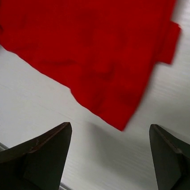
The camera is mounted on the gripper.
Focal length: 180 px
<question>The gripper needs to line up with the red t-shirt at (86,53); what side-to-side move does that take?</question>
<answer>Best guess: 0.021 metres left.</answer>
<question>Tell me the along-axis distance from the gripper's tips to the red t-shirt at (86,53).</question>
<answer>Estimated 0.051 metres.</answer>
